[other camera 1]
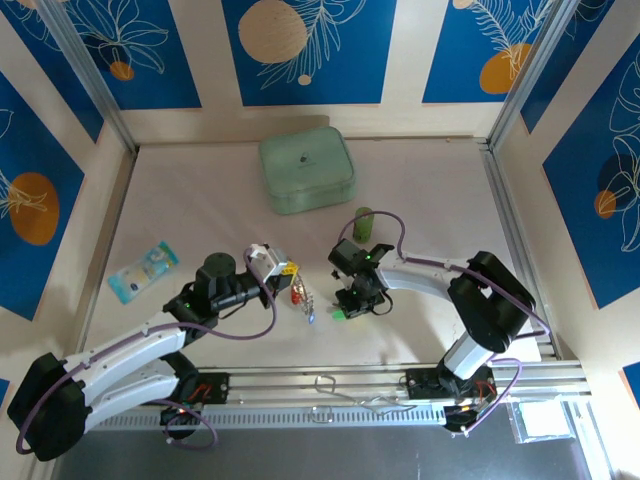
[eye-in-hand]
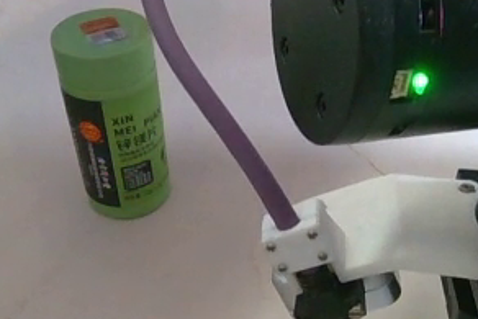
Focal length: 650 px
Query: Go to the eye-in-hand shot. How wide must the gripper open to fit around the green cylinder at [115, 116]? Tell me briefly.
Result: Something like 1.9 inches.
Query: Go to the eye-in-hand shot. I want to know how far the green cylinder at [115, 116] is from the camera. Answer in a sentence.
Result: I'd estimate 12.6 inches.
